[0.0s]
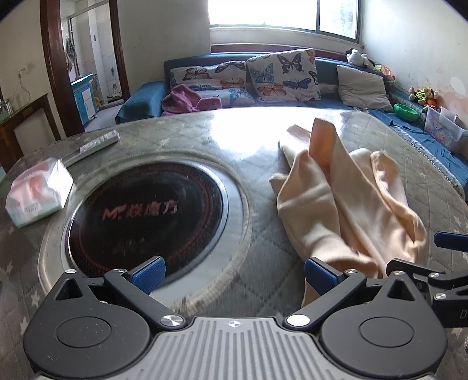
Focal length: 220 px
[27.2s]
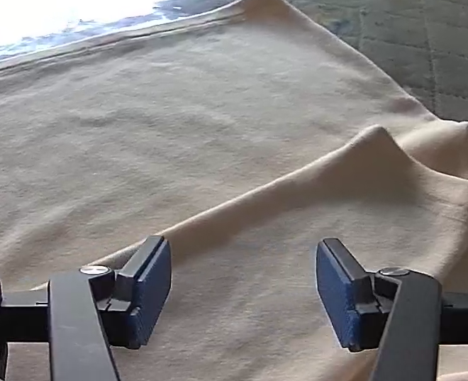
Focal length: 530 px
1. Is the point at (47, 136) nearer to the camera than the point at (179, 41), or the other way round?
point at (47, 136)
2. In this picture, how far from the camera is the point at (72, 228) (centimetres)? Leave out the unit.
21.5
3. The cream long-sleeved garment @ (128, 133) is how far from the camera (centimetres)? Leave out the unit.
26.3
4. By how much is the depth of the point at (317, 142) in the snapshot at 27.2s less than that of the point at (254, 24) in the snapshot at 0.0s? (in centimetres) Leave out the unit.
162.6
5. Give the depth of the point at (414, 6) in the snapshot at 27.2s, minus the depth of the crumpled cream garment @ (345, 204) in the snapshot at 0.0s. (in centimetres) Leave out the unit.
18.6
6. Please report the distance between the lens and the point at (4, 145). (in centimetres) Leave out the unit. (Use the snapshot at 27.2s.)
25.2
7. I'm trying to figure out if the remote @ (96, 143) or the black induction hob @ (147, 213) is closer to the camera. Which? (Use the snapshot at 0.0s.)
black induction hob
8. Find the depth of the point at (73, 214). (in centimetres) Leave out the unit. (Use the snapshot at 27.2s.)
22.1
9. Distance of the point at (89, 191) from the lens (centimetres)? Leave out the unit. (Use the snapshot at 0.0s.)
30.6
